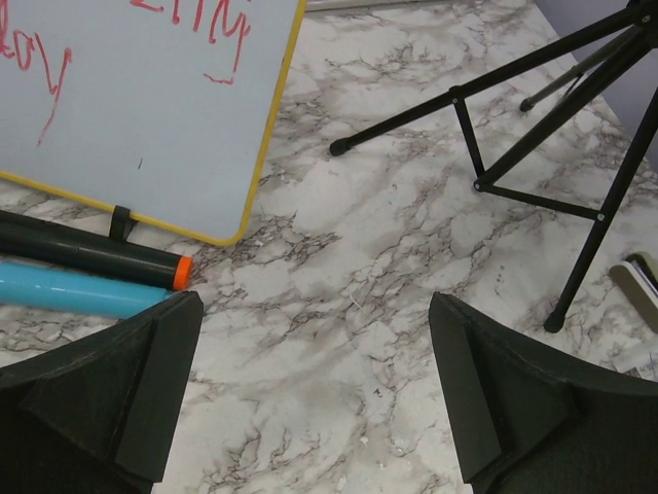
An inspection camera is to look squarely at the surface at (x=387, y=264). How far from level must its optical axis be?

90°

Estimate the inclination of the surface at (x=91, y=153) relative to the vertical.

37°

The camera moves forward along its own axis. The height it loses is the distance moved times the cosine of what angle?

26°

